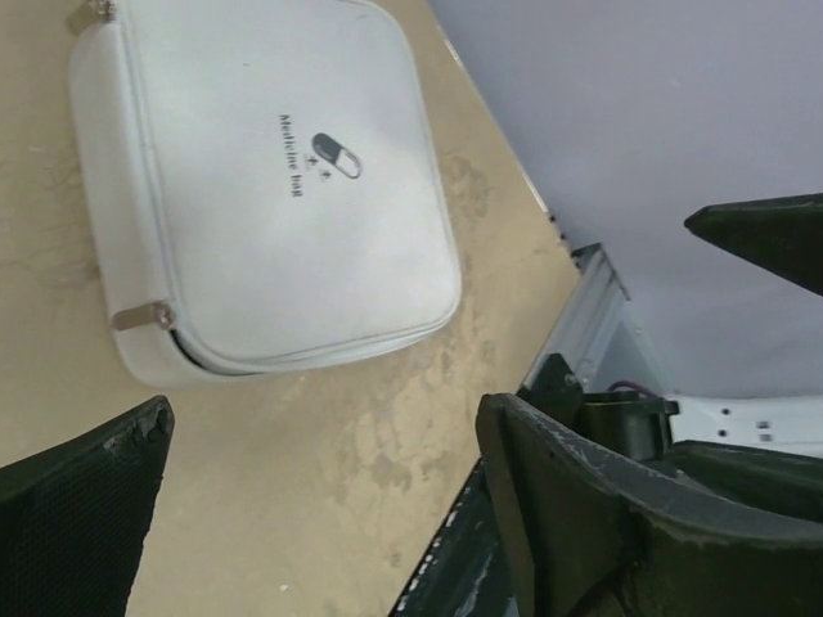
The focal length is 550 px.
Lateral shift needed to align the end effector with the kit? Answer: left: 4.8 centimeters
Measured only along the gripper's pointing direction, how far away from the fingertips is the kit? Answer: 17.9 centimeters
